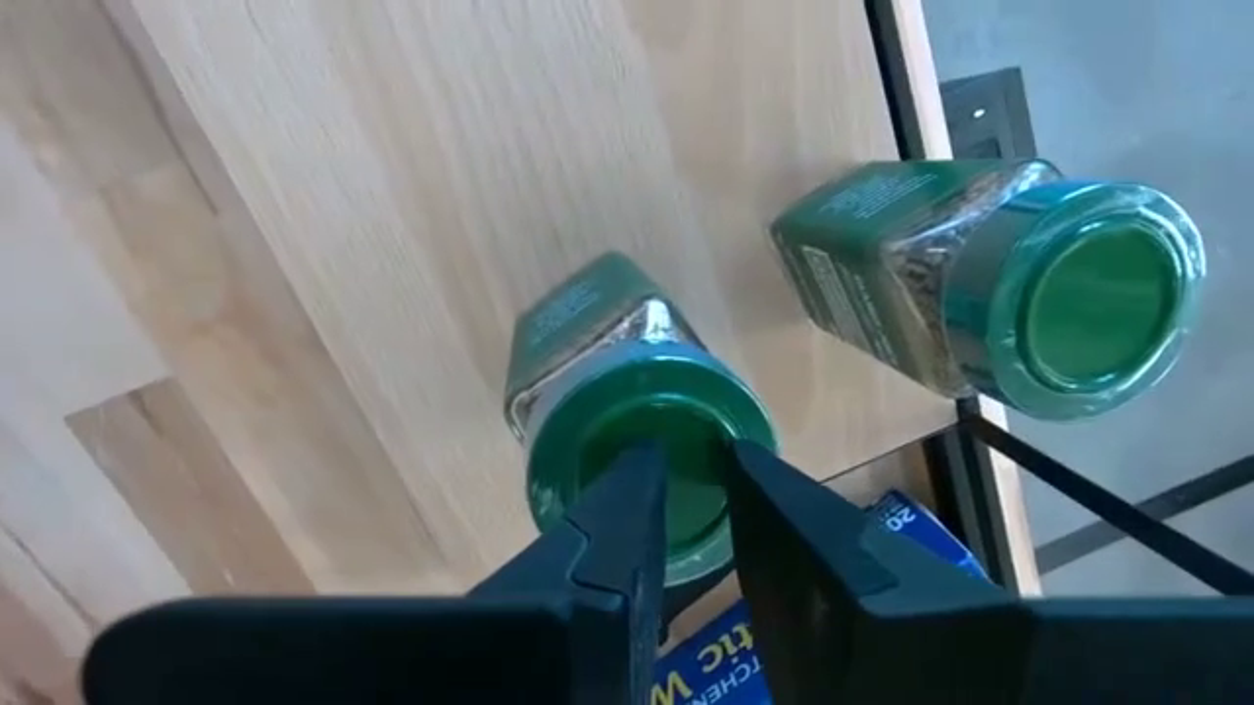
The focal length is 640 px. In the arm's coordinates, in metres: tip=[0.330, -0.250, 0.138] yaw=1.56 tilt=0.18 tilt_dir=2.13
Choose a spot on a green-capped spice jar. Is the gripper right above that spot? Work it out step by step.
Green-capped spice jar: pixel (620, 382)
Spot straight below the gripper: (700, 461)
Error right in the image: about -0.013 m
Error up in the image: about 0.015 m
Image right, in the arm's axes = (cos(yaw), sin(yaw)) = (cos(1.56), sin(1.56)) = (0.011, 1.000)
Image up, in the arm's axes = (-sin(yaw), cos(yaw)) = (-1.000, 0.011)
Move = error right * image right + error up * image up = -0.013 * (0.011, 1.000) + 0.015 * (-1.000, 0.011) = (-0.015, -0.013) m
Target = tip + move = (0.330, -0.250) + (-0.015, -0.013) = (0.315, -0.263) m
Distance to move = sqrt((-0.015)^2 + (-0.013)^2) = 0.01985 m
Lined up (within 0.02 m)? 0.01985 < 0.02, so yes
